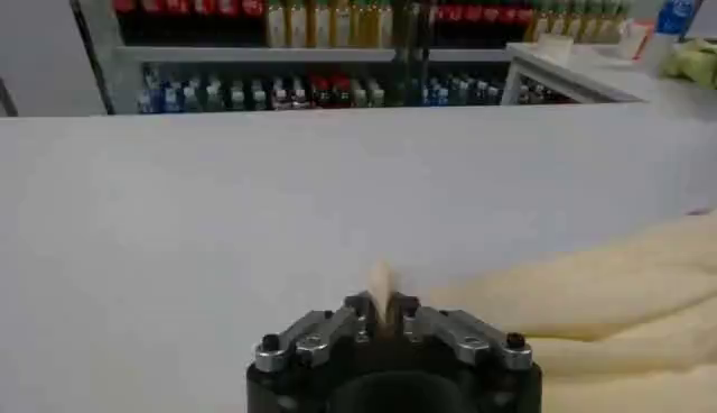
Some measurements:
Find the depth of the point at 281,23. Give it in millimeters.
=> 1177 millimeters.
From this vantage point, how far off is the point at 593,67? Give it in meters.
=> 1.00 meters.
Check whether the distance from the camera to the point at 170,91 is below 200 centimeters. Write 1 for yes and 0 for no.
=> 1
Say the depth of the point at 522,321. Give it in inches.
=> 10 inches.
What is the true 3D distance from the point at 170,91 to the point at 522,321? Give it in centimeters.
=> 132 centimeters.
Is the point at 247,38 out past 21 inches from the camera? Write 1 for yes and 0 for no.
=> 1
